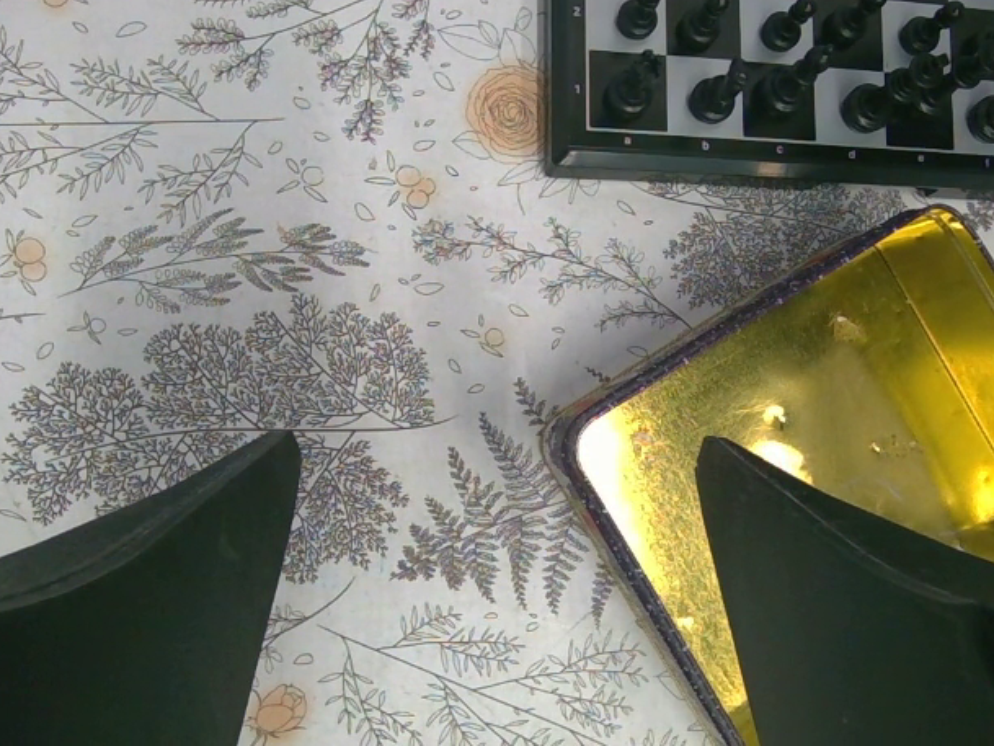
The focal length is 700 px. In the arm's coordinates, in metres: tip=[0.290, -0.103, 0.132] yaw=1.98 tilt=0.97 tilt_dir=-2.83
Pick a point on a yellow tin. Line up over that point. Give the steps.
Yellow tin: pixel (877, 387)
Going straight down, the gripper lands at: (459, 440)
Offset right in the image: about 0.175 m
Offset up in the image: about 0.022 m
Image right, in the arm's axes = (cos(yaw), sin(yaw)) = (cos(1.98), sin(1.98)) = (-0.398, 0.917)
Image up, in the arm's axes = (-sin(yaw), cos(yaw)) = (-0.917, -0.398)
Move = offset right * image right + offset up * image up = 0.175 * (-0.398, 0.917) + 0.022 * (-0.917, -0.398) = (-0.090, 0.152) m
Target = tip + move = (0.290, -0.103) + (-0.090, 0.152) = (0.200, 0.049) m
Length of the move = sqrt((-0.090)^2 + 0.152^2) = 0.177 m
Already lined up (within 0.02 m)? 0.177 >= 0.02, so no
